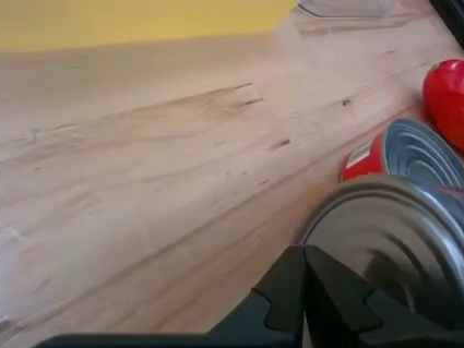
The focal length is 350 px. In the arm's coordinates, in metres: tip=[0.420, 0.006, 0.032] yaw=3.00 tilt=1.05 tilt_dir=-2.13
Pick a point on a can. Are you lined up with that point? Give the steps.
Can: at (426, 235)
Spot straight below the gripper: (241, 293)
Gap right in the picture ≈ 0.011 m
Gap up in the picture ≈ -0.001 m
Picture right, in the arm's axes = (cos(yaw), sin(yaw)) = (cos(3.00), sin(3.00)) = (-0.990, 0.141)
Picture up, in the arm's axes = (-sin(yaw), cos(yaw)) = (-0.141, -0.990)
Move = gap right · picture right + gap up · picture up = 0.011 · (-0.990, 0.141) + (-0.001) · (-0.141, -0.990) = (-0.011, 0.003) m
New position = tip + move = (0.420, 0.006) + (-0.011, 0.003) = (0.409, 0.009) m
Distance to move = √((-0.011)² + 0.003²) = 0.011 m
Lined up (within 0.02 m)? 0.011 < 0.02, so yes
